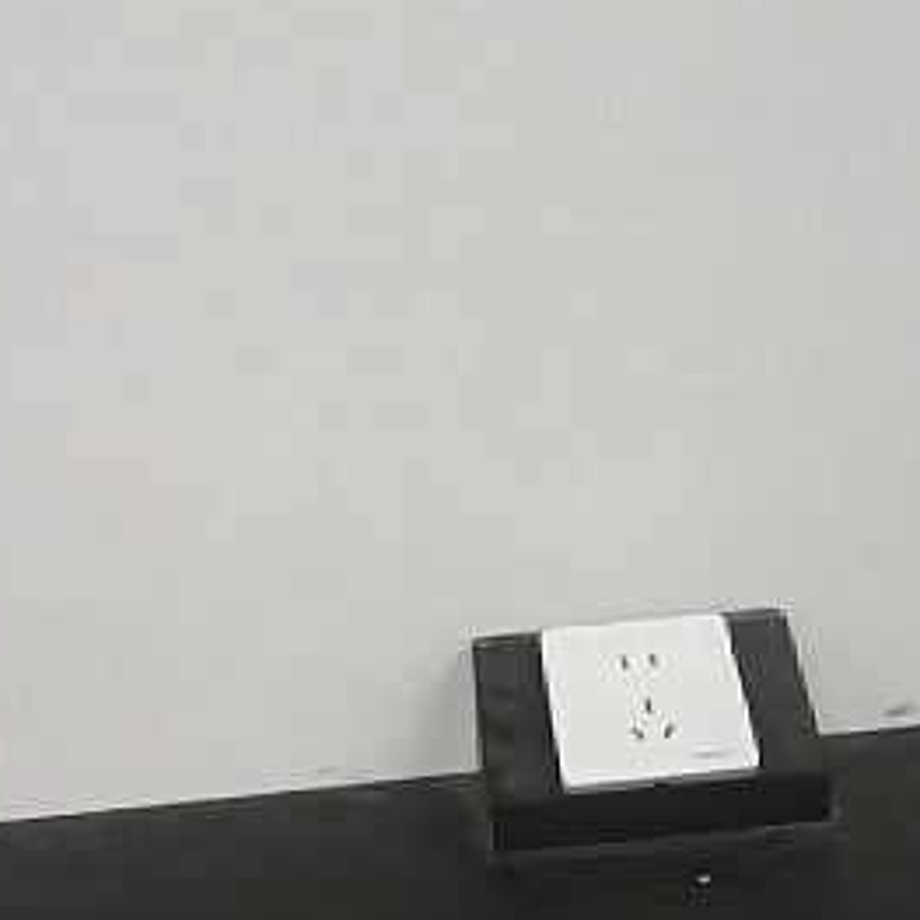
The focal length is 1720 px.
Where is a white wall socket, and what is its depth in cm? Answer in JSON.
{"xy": [641, 694], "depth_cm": 75.7}
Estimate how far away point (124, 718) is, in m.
0.80
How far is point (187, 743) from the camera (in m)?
0.81
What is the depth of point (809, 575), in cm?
79.9
